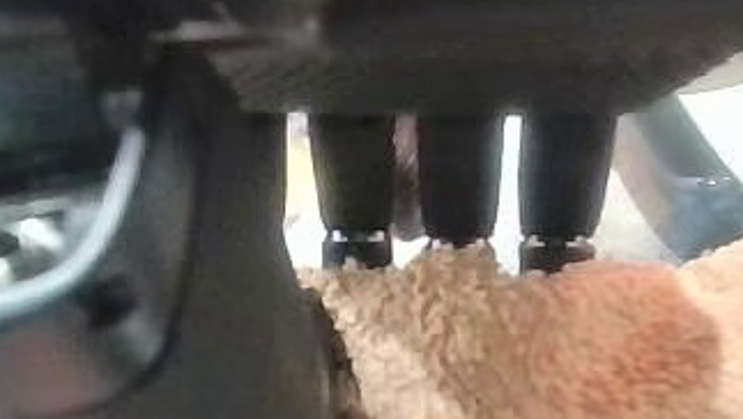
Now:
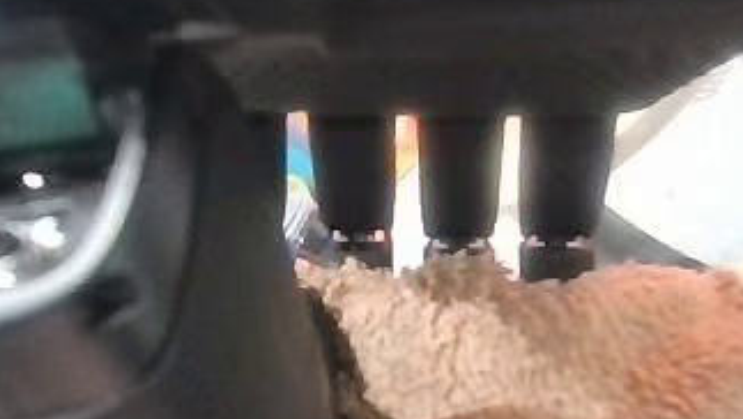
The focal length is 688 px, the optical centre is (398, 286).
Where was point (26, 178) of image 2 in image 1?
moved
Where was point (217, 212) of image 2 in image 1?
on the gripper
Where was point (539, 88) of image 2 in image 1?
on the gripper
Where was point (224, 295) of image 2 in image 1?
on the gripper
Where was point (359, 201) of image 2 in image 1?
on the gripper
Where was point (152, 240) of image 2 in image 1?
on the gripper
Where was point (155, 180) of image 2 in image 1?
on the gripper
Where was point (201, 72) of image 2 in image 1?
on the gripper
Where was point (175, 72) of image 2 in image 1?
on the gripper
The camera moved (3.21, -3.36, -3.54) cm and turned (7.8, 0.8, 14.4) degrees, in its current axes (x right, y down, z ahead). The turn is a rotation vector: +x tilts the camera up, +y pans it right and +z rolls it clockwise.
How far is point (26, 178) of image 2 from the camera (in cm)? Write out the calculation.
In image 1: it moved, so can't triangulate
Estimated depth ~ 5.6 cm
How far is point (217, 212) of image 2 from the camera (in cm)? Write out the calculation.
In image 1: it moves with the camera, so can't triangulate
Estimated depth ~ 6.2 cm
